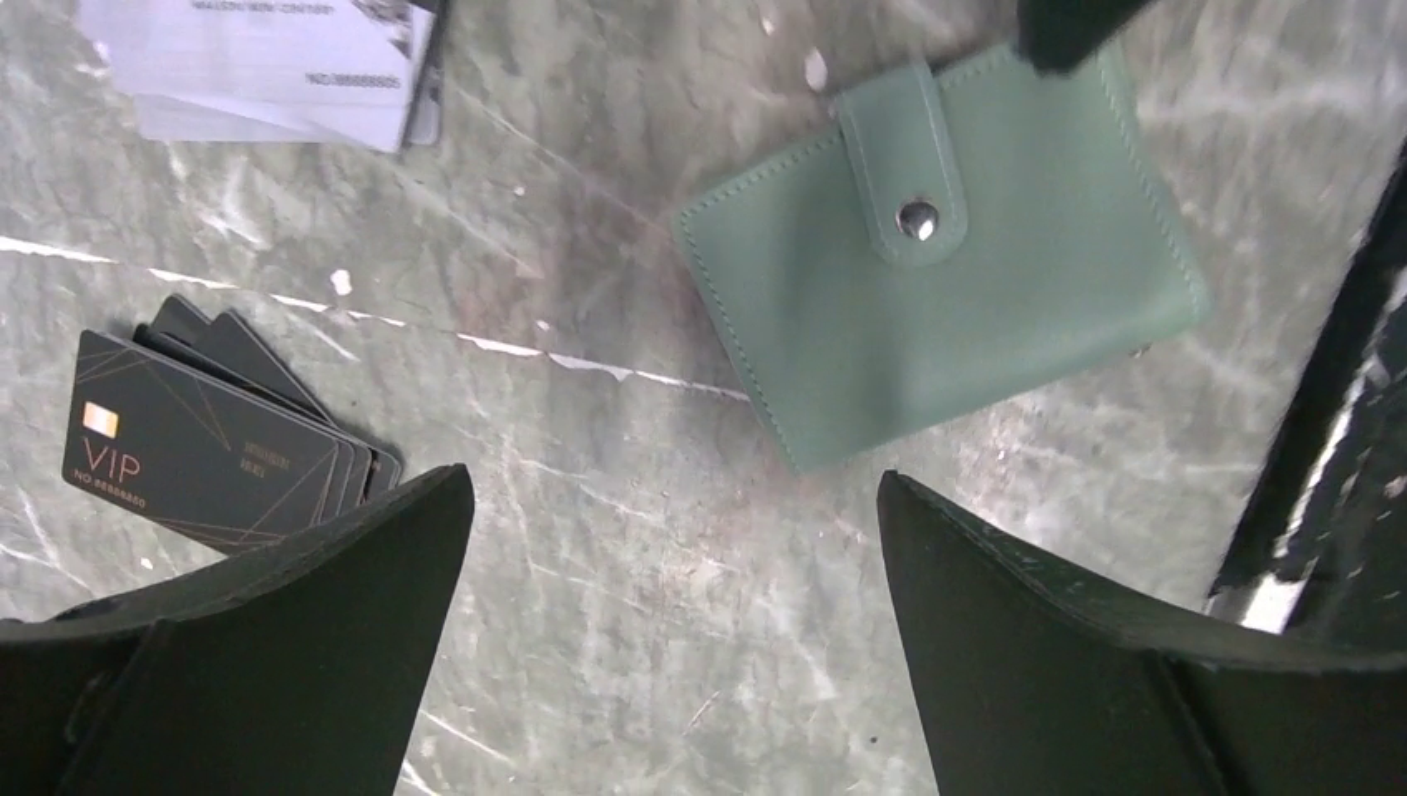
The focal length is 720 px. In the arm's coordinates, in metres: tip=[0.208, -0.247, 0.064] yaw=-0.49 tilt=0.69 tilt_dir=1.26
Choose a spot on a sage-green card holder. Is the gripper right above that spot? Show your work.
Sage-green card holder: pixel (939, 257)
Where the gripper would land: (708, 426)
Gap right in the image ≈ 0.056 m
Gap up in the image ≈ 0.047 m
Image right, in the arm's axes = (cos(yaw), sin(yaw)) = (cos(-0.49), sin(-0.49)) = (0.882, -0.471)
Image up, in the arm's axes = (-sin(yaw), cos(yaw)) = (0.471, 0.882)
Move = gap right × image right + gap up × image up = 0.056 × (0.882, -0.471) + 0.047 × (0.471, 0.882) = (0.072, 0.015) m
Goal = tip + move = (0.208, -0.247) + (0.072, 0.015) = (0.280, -0.232) m
Distance to move = √(0.072² + 0.015²) = 0.074 m
Lined up (within 0.02 m)? 0.074 ≥ 0.02, so no
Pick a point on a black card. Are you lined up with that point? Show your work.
Black card: pixel (188, 451)
Where the gripper would land: (708, 426)
Gap right in the image ≈ -0.159 m
Gap up in the image ≈ -0.014 m
Image right, in the arm's axes = (cos(yaw), sin(yaw)) = (cos(-0.49), sin(-0.49)) = (0.882, -0.471)
Image up, in the arm's axes = (-sin(yaw), cos(yaw)) = (0.471, 0.882)
Move = gap right × image right + gap up × image up = -0.159 × (0.882, -0.471) + (-0.014) × (0.471, 0.882) = (-0.147, 0.063) m
Goal = tip + move = (0.208, -0.247) + (-0.147, 0.063) = (0.061, -0.184) m
Distance to move = √((-0.147)² + 0.063²) = 0.160 m
Lined up (within 0.02 m)? 0.160 ≥ 0.02, so no
